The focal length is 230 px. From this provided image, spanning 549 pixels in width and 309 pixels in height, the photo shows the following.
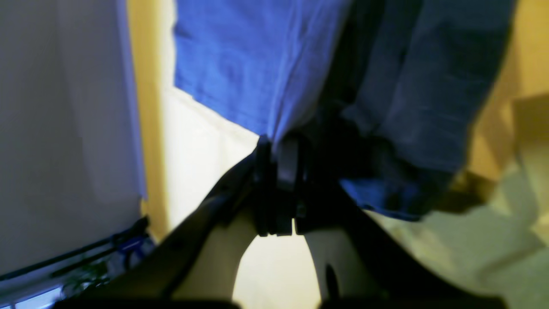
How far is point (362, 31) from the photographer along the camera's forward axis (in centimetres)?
11.6

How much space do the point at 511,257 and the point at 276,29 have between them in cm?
18.4

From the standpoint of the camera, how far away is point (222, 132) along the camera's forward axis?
0.811 feet

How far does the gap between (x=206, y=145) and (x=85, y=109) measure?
0.278 metres

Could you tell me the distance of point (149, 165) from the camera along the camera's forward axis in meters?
0.450

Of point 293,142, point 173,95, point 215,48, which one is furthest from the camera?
point 173,95

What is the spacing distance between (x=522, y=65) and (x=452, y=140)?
38 mm

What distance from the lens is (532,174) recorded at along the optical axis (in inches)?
3.89

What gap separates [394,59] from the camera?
4.55 inches

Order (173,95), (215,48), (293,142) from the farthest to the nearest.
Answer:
(173,95), (215,48), (293,142)

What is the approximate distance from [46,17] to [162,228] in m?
0.401

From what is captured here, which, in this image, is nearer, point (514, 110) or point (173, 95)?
point (514, 110)

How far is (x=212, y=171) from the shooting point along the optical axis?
0.287 meters

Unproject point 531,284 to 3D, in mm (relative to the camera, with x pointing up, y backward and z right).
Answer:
(-62, -110, 123)

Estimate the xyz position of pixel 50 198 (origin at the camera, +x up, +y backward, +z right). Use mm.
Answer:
(-80, -438, -437)

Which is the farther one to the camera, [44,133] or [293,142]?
[44,133]

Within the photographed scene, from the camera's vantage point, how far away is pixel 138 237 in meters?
0.566

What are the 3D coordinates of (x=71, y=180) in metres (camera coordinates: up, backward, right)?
(-0.045, -0.440, -0.396)

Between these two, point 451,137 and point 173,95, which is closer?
point 451,137

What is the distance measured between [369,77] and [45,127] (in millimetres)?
504

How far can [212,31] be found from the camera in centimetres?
20.1

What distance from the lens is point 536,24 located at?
0.087 meters

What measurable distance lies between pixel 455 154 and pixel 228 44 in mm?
176
